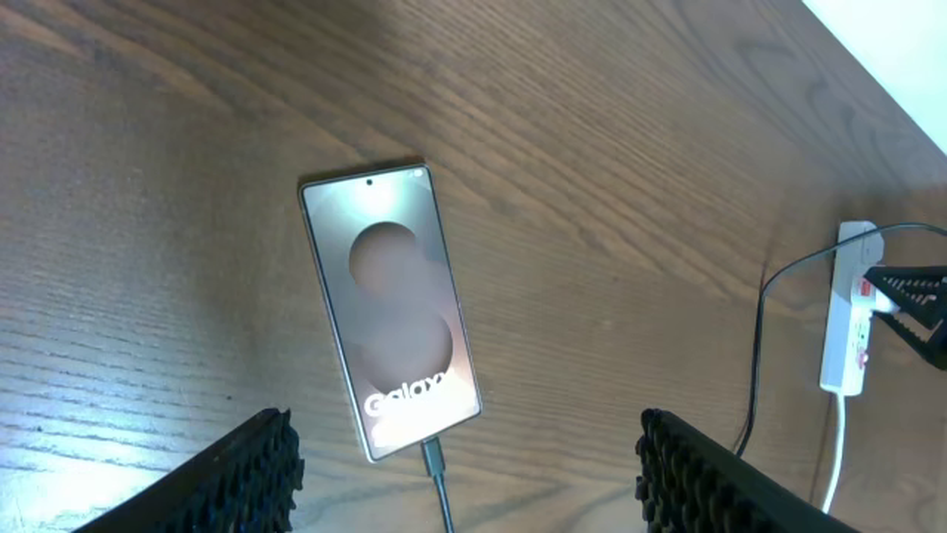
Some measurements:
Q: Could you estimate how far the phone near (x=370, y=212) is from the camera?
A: 27.1 centimeters.
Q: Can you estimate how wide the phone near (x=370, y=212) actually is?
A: 7.6 centimeters.
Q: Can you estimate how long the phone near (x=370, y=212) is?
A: 15.9 centimeters.
